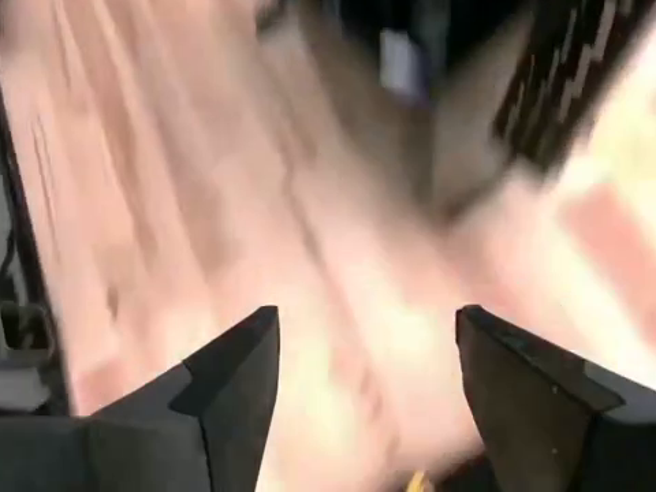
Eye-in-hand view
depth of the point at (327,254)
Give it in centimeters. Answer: 34.8 centimetres
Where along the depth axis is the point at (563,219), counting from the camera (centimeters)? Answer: 31.7 centimetres
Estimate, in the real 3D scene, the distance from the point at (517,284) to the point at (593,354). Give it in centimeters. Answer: 6.5 centimetres
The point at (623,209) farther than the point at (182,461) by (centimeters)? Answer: 25.9 centimetres
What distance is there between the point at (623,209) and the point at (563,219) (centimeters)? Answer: 4.1 centimetres
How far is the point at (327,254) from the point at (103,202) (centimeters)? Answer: 22.1 centimetres
